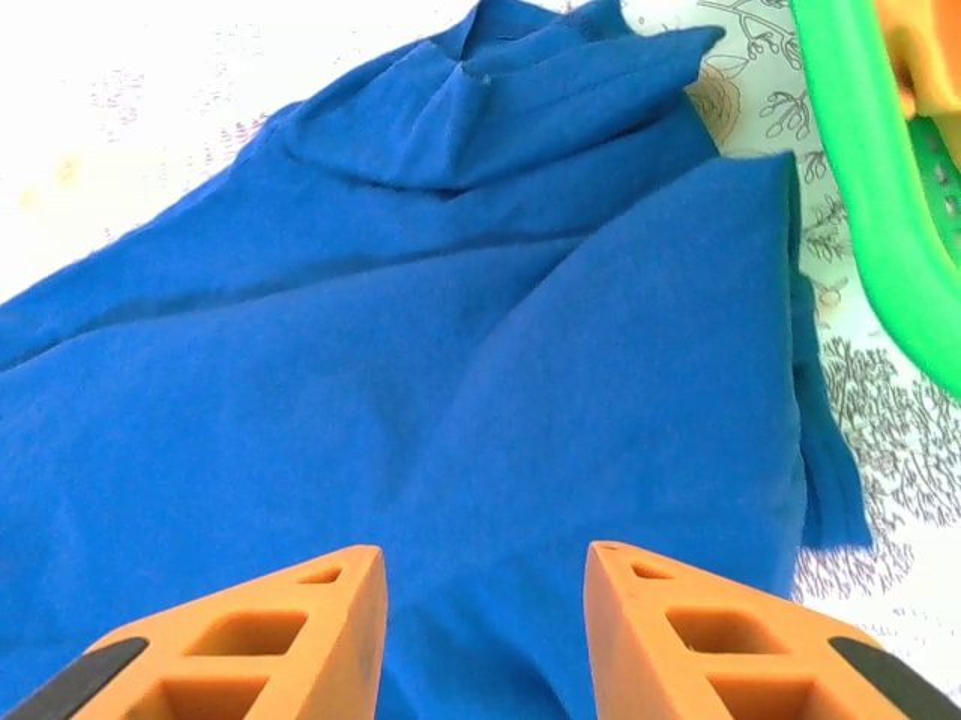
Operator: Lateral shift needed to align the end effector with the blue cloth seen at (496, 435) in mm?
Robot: Right by 4 mm
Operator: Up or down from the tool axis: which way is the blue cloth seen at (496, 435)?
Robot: Down
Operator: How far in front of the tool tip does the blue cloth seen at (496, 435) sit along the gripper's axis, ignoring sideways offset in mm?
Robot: 104 mm
